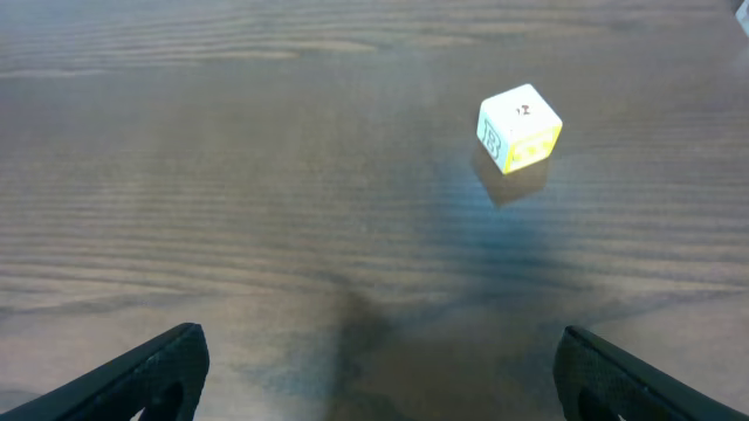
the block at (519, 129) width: 40mm
